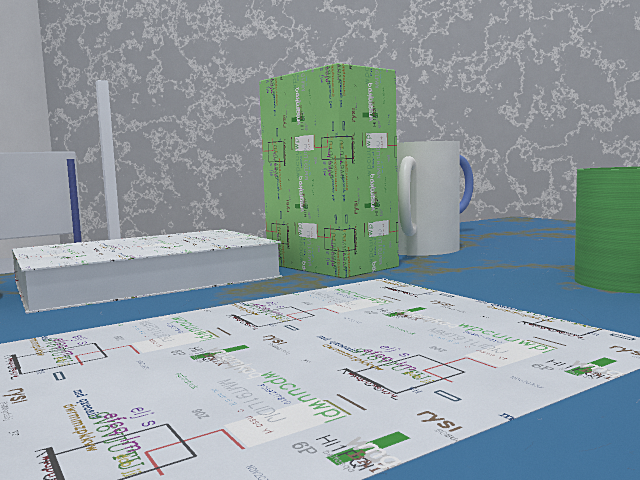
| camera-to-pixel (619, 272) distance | 358 millimeters. |
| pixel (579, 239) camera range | 383 millimeters. |
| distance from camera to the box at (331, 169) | 427 millimeters. |
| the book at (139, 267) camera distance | 390 millimeters. |
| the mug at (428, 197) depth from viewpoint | 517 millimeters. |
